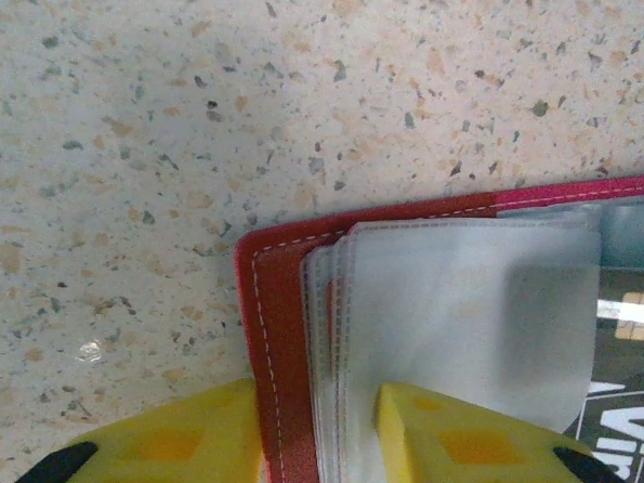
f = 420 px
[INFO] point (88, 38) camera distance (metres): 0.067
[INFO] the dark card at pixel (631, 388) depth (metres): 0.094
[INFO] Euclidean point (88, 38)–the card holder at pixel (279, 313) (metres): 0.057
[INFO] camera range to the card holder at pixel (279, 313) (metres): 0.083
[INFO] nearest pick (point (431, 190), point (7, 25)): point (7, 25)
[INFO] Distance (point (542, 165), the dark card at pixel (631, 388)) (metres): 0.054
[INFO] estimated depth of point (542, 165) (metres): 0.096
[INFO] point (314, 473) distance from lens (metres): 0.095
